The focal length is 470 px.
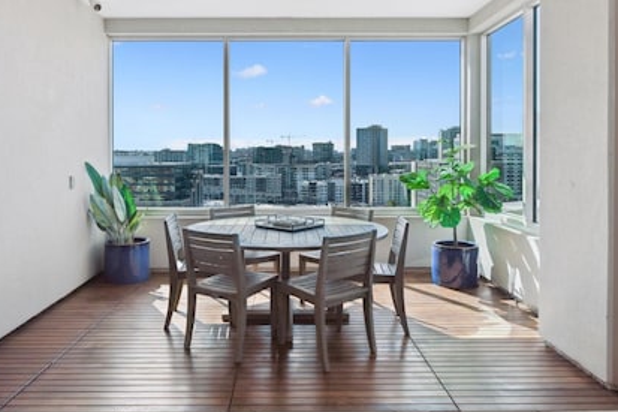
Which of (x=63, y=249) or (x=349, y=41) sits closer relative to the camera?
(x=63, y=249)

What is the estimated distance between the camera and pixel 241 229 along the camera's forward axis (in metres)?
3.53

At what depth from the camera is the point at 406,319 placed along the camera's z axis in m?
3.56

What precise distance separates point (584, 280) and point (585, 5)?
1.59 meters

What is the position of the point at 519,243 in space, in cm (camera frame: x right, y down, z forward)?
(181, 31, 419)

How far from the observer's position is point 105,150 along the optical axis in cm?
512

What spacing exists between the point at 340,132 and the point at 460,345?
9.23 feet

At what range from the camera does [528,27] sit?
158 inches

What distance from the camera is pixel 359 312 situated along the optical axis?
13.1 feet

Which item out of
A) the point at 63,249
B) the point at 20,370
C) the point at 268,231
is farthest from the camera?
the point at 63,249

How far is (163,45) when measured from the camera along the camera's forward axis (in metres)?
5.21

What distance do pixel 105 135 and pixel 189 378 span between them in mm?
3311

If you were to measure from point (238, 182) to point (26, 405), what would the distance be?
3.32 m

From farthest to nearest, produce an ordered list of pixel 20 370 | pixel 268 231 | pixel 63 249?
1. pixel 63 249
2. pixel 268 231
3. pixel 20 370

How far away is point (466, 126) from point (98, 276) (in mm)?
4303

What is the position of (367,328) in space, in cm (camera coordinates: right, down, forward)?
(37, 78, 315)

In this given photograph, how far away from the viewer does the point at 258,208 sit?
212 inches

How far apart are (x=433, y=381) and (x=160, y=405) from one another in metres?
1.50

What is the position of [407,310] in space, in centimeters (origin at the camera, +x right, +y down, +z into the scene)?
(81, 85, 401)

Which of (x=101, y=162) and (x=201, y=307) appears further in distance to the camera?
(x=101, y=162)

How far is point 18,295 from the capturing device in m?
3.48

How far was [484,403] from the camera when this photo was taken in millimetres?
2587

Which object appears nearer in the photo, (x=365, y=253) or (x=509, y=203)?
(x=365, y=253)
